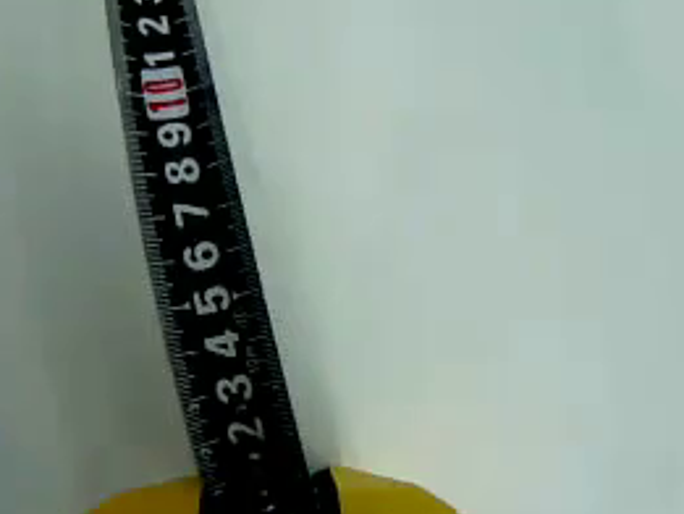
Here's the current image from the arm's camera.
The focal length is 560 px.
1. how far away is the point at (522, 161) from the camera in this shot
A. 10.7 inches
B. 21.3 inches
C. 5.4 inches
C.
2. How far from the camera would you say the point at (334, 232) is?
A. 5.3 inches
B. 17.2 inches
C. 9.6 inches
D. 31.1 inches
A.
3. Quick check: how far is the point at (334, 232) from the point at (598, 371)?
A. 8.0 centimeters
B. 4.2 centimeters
A.
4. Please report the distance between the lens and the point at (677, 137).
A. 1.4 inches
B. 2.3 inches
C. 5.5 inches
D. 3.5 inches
C.
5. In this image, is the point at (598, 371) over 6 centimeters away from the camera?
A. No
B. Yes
B.
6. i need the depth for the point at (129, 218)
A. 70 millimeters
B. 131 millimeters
B.
